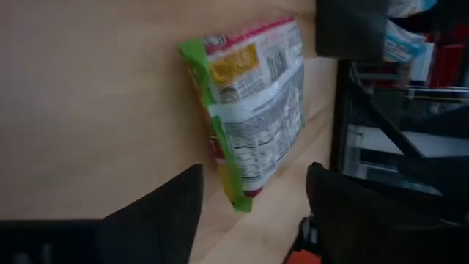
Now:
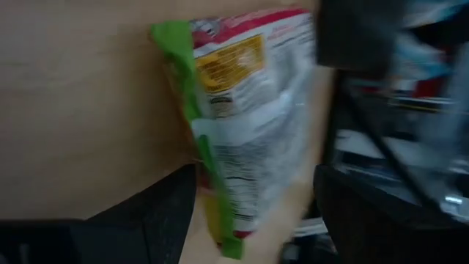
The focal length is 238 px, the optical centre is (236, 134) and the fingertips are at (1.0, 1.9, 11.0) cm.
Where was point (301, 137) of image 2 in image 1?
[296, 120]
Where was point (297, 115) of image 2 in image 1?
[290, 101]
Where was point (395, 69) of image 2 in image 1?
[386, 54]
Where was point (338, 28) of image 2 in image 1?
[332, 23]
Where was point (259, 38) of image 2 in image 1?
[254, 45]
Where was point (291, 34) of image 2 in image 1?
[281, 40]
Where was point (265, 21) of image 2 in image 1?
[259, 32]
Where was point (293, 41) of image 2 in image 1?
[282, 45]
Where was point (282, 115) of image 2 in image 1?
[274, 99]
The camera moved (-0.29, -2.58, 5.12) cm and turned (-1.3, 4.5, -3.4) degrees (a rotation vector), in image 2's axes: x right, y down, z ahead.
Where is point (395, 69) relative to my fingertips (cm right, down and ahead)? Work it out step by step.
Match in image 1: (386, 54)
Lens distortion: small
Without the rotation = (386, 54) rotated by (1.3, -4.5, 3.4) degrees = (366, 60)
Shift in x = 366 - 395 = -29 px
Pixels from centre = 366 - 236 = 130 px
Depth = (focal length * move right - pixels from centre * move ahead) / shift = (238 * (-0.29) - 130 * 5.12) / (-29) = (-69.02 - 665.6) / (-29) = -734.62 / (-29) = 25.3 cm
Right of the camera: about 17.1 cm
Down from the camera: about -7.0 cm
Offset = (right, down, depth) - fingertips = (17.1, -7.0, 25.3) - (1.0, 1.9, 11.0) = (16.1, -8.9, 14.3) cm
If I closed now, would that point be between the fingertips? no
